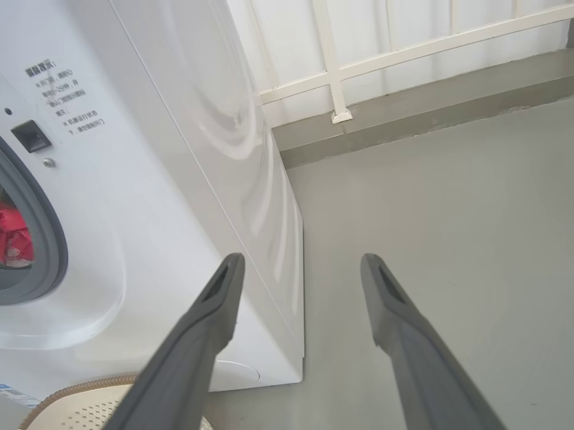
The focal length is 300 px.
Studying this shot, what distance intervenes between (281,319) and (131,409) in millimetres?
372

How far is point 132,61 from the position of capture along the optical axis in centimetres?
21.2

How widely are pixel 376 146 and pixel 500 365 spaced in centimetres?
79.3

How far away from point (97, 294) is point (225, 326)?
33.5 centimetres

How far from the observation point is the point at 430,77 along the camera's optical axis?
112.7 centimetres

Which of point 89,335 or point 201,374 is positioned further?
point 89,335

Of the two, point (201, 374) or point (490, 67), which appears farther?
point (490, 67)

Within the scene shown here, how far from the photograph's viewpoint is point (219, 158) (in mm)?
328

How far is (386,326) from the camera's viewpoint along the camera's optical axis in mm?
77

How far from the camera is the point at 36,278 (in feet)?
1.07

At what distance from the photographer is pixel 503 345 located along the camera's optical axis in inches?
15.92

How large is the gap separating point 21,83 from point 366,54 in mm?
1090

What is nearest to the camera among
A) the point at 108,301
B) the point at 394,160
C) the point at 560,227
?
the point at 108,301

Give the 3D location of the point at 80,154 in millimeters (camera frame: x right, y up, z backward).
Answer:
(-148, 43, -214)

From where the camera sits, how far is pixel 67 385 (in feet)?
1.54

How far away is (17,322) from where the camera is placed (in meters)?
0.39

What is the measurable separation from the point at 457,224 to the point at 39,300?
73.7 cm

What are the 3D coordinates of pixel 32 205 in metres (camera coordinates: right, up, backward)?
(-0.230, 0.008, -0.265)

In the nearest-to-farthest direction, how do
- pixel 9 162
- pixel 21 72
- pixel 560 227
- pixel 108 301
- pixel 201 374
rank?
pixel 201 374, pixel 21 72, pixel 9 162, pixel 108 301, pixel 560 227

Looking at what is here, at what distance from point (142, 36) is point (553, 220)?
0.72 m

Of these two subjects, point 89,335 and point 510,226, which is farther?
point 510,226

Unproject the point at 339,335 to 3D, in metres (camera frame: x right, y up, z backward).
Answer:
(0.094, -0.218, -0.507)

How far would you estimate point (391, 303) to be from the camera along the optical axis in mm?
78
